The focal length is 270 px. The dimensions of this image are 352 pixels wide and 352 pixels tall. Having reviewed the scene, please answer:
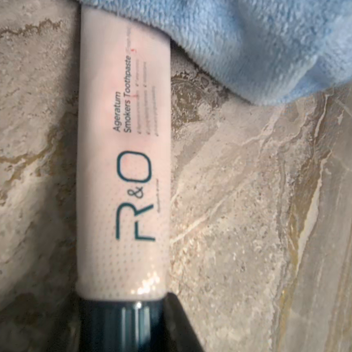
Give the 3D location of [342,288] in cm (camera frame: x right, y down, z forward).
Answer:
(9.0, 5.8, 17.4)

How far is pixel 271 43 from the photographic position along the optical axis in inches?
4.88

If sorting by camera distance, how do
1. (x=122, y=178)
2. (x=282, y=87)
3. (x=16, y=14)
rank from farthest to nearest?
(x=282, y=87), (x=16, y=14), (x=122, y=178)

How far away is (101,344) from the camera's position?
0.08 meters

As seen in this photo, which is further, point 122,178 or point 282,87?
point 282,87

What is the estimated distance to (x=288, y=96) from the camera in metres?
0.16

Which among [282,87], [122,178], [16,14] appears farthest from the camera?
[282,87]

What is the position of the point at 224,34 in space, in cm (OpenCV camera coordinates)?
(2.2, -6.2, 13.0)

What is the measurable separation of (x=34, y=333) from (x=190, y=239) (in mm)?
74

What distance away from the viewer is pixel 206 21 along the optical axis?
12.4 cm

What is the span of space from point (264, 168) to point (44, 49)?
129 mm

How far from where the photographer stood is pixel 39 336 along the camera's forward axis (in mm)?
96

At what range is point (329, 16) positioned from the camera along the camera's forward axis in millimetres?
115

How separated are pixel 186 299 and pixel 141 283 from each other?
0.167 feet

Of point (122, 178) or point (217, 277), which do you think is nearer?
point (122, 178)

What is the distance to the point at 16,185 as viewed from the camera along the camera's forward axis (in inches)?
3.96

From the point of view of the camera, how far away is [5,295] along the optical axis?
9.3cm

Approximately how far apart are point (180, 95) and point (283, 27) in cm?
5.3

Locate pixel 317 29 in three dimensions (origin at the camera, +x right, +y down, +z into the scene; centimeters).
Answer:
(5.4, -5.4, 11.6)

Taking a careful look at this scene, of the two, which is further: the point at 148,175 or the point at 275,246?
the point at 275,246

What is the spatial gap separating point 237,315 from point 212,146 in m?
0.08

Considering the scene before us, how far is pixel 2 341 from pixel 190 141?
0.11 m

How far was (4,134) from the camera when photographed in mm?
101
